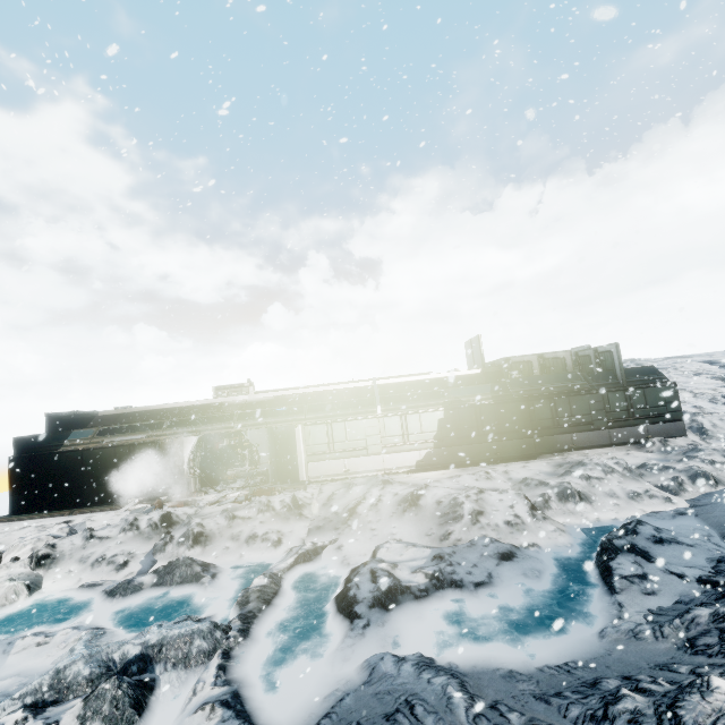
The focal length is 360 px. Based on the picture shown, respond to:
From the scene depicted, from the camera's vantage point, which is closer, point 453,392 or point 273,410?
point 453,392

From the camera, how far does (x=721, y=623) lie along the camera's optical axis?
5633mm

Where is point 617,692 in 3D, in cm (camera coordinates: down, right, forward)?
(391, 303, 430)

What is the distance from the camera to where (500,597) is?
8234 mm

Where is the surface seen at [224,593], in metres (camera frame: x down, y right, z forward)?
(6.24, -3.72, 9.80)

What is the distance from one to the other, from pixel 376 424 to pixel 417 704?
1263 centimetres

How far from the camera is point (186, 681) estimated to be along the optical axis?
663 centimetres

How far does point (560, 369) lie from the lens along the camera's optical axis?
19516 millimetres

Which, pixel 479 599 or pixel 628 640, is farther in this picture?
pixel 479 599

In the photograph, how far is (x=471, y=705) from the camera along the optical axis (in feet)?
16.0

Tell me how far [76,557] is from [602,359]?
2429cm

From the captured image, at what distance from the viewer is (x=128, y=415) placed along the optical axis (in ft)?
66.7

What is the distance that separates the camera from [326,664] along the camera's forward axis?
675cm

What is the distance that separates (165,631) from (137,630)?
88.6 inches

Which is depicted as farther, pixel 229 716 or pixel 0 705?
pixel 0 705

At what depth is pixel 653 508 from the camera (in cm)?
1186

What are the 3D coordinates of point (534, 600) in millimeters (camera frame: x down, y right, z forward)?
(5396, 3884, 8203)

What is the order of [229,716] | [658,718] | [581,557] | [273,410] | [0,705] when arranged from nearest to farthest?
1. [658,718]
2. [229,716]
3. [0,705]
4. [581,557]
5. [273,410]

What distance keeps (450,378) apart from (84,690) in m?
17.7

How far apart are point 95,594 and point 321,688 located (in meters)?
8.34

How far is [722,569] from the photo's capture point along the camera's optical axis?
25.7 ft

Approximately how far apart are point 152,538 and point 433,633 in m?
10.7

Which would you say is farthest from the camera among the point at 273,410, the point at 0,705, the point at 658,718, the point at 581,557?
the point at 273,410
